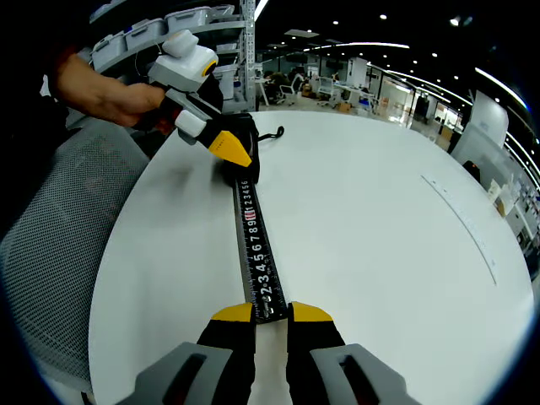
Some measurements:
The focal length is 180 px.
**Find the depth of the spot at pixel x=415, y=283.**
0.13 meters.

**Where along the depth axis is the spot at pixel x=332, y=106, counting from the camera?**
3.73 meters.

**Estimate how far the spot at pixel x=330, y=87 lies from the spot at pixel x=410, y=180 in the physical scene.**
4.93 meters.

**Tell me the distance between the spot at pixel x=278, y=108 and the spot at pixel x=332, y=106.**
1.45 meters.

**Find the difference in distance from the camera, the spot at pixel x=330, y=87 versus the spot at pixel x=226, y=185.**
3.44 meters.

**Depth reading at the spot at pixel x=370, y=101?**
3.53 meters.

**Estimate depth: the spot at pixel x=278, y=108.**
3.40 meters.

